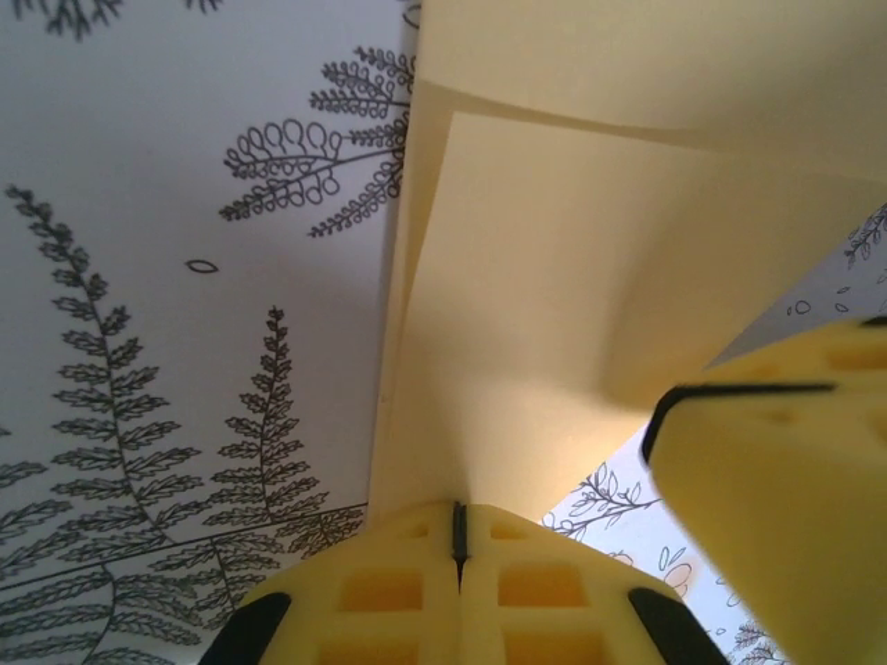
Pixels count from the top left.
Compute the distance along the gripper's forward axis from the finger tips to the paper seen at (592, 263).
0.012 m.
How far must I translate sideways so my jaws align with the paper seen at (592, 263)?
Right by 0.021 m.
